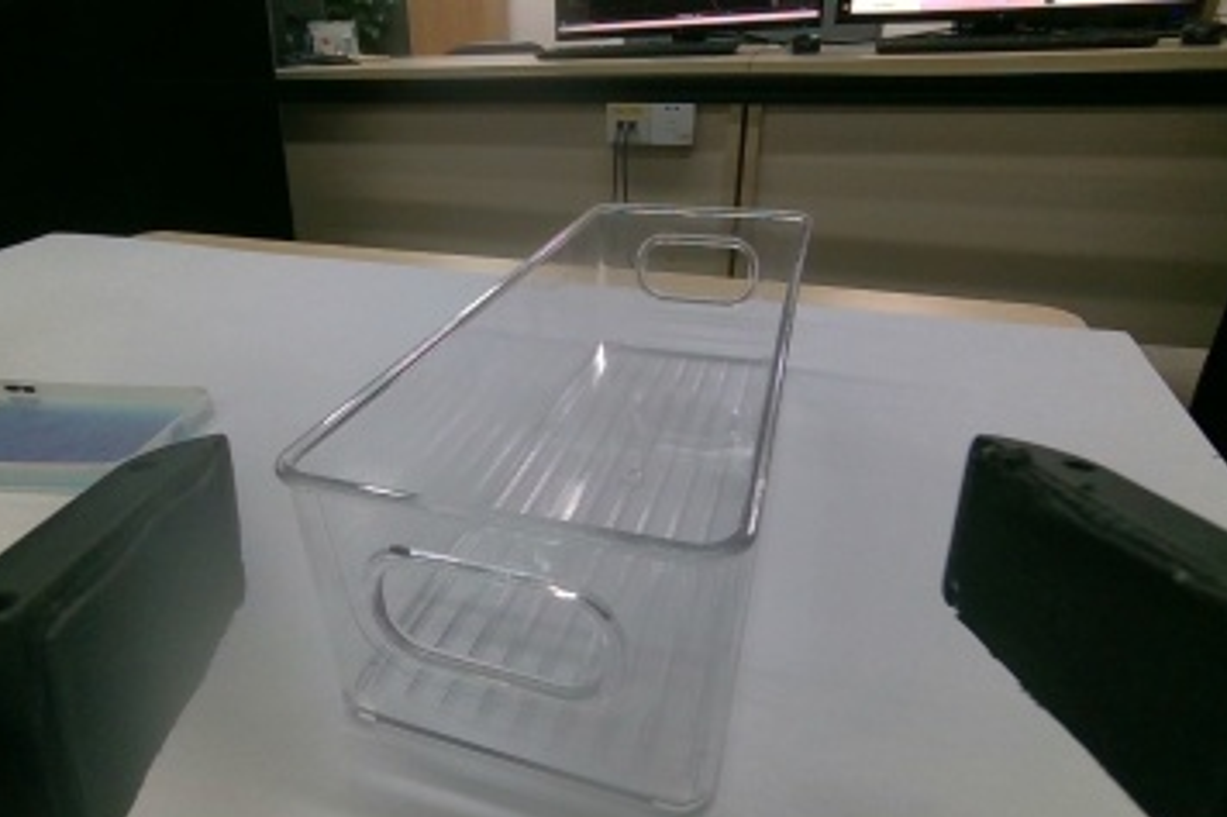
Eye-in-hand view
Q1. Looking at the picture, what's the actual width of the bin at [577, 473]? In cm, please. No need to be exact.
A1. 10cm

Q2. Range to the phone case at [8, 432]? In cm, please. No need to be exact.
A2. 34cm

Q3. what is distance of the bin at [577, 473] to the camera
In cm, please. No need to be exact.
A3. 29cm

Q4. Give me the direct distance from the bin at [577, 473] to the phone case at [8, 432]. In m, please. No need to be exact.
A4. 0.26m

